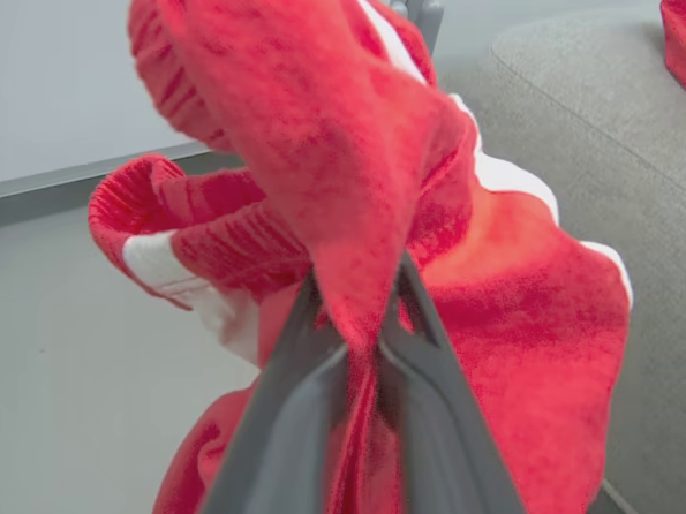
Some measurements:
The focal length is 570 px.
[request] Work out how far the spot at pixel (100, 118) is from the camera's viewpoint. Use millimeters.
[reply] About 570 mm.
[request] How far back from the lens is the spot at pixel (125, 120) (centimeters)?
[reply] Maybe 58.8 cm.
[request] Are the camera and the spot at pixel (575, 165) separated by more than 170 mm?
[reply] yes
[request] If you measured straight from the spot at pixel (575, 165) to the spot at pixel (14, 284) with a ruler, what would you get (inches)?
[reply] Somewhere around 21.2 in.
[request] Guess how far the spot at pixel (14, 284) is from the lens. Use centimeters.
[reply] 57.0 cm or so.
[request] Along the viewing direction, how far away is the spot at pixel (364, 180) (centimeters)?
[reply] Roughly 8.8 cm.
